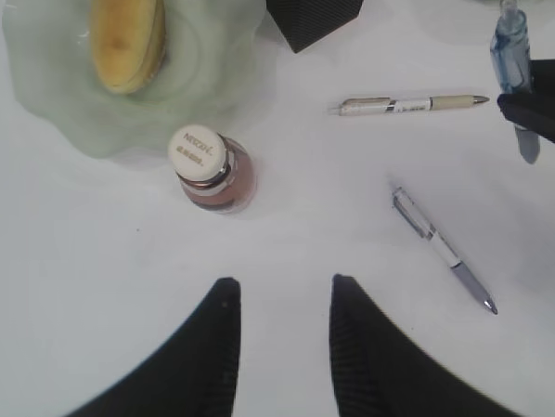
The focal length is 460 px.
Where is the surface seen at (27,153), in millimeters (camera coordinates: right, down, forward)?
(-231, -51, 423)

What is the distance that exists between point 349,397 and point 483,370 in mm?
368

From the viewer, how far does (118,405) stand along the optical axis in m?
0.067

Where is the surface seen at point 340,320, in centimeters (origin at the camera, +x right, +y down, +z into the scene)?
(1.4, 2.5, 10.5)

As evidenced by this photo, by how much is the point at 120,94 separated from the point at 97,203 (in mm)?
104

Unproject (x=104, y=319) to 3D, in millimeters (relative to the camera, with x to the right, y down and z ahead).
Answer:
(-155, 98, 415)

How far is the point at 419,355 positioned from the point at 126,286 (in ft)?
1.220

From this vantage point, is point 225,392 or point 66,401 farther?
point 66,401

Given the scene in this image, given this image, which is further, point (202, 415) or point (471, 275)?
point (471, 275)

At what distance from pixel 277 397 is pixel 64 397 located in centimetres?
18.8

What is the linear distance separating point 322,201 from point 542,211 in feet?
0.655

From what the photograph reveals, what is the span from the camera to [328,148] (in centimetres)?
42.3

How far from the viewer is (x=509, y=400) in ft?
1.347

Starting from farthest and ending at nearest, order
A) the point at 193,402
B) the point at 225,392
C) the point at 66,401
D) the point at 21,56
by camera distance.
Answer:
the point at 66,401, the point at 21,56, the point at 225,392, the point at 193,402

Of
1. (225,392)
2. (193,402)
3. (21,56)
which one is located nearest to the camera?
(193,402)

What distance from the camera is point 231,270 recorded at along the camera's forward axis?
417 millimetres

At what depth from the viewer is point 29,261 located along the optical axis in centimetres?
41.8

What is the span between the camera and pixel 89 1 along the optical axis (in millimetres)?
415

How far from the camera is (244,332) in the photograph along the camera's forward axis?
0.414 m

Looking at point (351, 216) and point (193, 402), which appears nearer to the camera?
point (193, 402)

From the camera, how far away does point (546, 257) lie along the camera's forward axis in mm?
417

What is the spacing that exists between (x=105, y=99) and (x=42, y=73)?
0.054m

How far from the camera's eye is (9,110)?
426 mm
